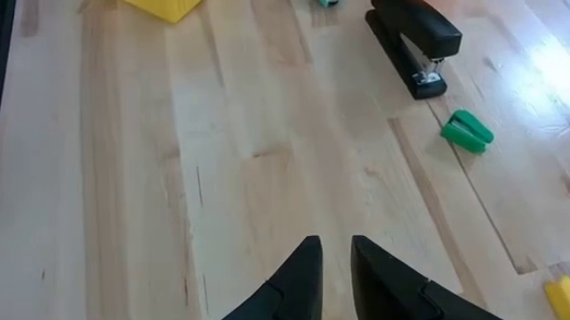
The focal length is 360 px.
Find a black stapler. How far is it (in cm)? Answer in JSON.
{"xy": [415, 32], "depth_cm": 30.4}
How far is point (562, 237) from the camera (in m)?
0.270
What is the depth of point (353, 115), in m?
0.313
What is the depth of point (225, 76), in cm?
32.6
